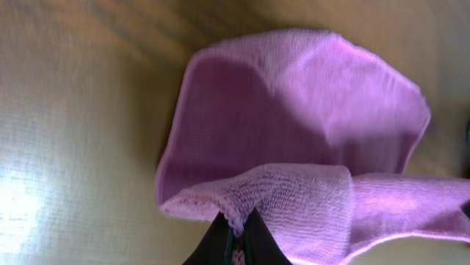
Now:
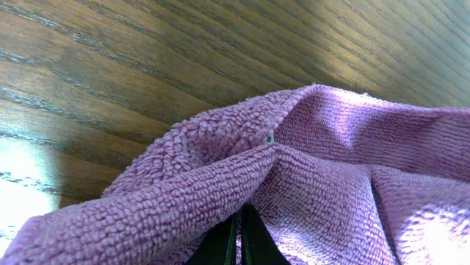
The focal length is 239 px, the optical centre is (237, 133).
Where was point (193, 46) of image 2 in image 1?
out of view
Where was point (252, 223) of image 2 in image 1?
on the gripper
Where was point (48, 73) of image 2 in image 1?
out of view
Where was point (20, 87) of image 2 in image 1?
out of view
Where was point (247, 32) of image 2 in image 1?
out of view
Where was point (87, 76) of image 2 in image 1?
out of view
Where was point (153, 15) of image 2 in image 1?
out of view
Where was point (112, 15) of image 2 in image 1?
out of view
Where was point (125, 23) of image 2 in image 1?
out of view
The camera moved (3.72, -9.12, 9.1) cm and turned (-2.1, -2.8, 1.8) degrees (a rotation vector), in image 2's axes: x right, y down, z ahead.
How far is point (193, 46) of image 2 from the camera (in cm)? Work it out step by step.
Same point in image 1: out of view, so can't triangulate
Estimated depth ≈ 8.2 cm
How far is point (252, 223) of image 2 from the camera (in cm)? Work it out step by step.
Same point in image 1: it moves with the camera, so can't triangulate
Estimated depth ≈ 7.5 cm
